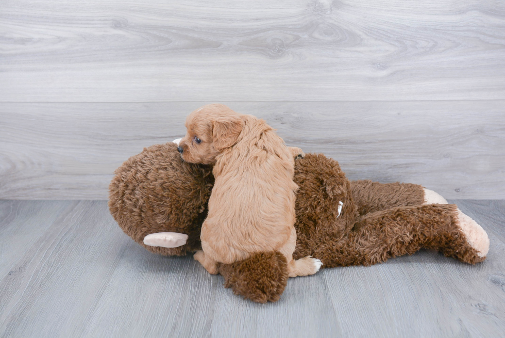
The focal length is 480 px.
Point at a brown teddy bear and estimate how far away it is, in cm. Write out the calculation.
Location: (320, 214)
Endpoints: (108, 202), (487, 238)
Size in the image = √((487 - 108)² + (238 - 202)²) = 381 px
True size ≈ 58.0 cm
Depth = focal length × true size / size in the image = 480 × 58.0 / 381 = 73.1 cm
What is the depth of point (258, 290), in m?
0.66
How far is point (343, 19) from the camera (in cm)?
86.1
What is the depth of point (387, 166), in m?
0.96
